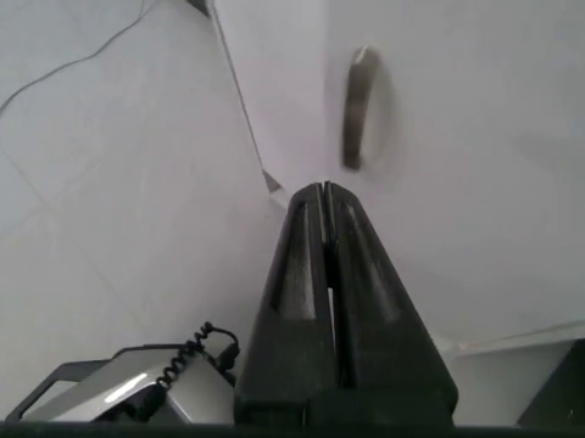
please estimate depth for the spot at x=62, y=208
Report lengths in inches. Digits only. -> 42.0
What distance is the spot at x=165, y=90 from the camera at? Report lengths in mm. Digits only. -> 1155
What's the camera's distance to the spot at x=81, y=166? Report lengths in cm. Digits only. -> 110.2
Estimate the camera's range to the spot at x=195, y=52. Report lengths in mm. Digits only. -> 1173
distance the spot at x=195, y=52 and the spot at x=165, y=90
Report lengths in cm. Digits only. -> 14.6
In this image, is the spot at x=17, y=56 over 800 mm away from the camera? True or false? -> true
